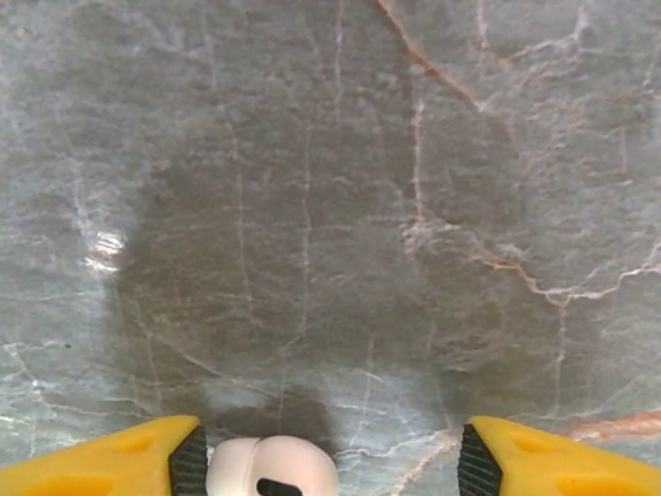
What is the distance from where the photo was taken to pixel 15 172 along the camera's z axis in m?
0.078

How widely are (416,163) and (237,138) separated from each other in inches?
1.01

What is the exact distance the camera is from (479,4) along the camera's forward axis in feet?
0.224

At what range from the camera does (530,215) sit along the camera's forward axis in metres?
0.080

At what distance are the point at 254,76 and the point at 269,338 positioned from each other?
0.042 metres

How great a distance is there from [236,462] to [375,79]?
0.064 metres

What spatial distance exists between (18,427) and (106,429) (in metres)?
0.016

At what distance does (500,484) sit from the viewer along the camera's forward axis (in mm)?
74

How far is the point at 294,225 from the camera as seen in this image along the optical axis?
0.266 feet

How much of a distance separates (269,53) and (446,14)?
2.4 cm

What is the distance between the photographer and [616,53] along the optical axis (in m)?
0.071

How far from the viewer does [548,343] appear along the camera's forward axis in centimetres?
8.9

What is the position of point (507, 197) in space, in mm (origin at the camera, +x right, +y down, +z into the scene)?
(26, -7, 79)

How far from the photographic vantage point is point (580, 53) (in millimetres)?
71

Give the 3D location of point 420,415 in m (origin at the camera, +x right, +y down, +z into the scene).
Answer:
(0.016, 0.029, 0.095)

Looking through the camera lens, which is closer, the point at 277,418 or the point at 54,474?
the point at 54,474

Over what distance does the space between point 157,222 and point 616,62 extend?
68mm

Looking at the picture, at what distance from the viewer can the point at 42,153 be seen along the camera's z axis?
7.7cm

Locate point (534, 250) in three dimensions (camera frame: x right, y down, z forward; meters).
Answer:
(0.031, 0.000, 0.082)

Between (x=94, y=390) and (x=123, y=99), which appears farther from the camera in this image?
(x=94, y=390)
